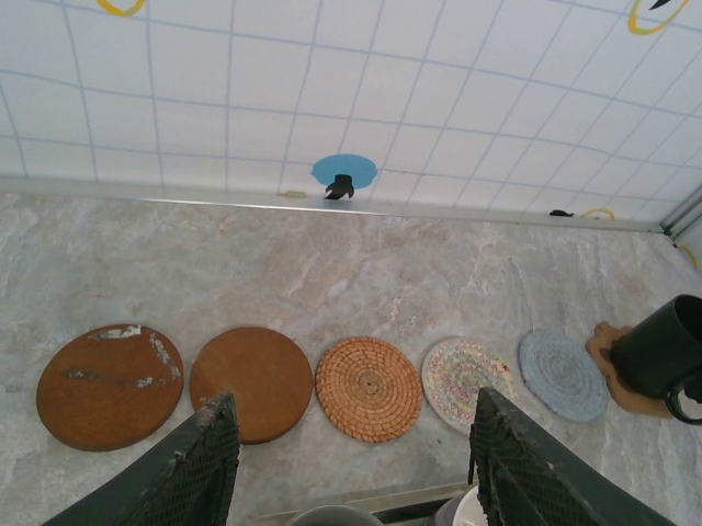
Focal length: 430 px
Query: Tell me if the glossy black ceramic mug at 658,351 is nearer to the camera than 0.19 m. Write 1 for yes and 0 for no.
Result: 0
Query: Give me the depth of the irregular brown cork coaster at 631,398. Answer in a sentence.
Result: I'd say 0.483 m.
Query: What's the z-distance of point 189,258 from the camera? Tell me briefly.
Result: Close to 0.468 m.
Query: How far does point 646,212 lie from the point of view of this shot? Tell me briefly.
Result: Close to 0.762 m.
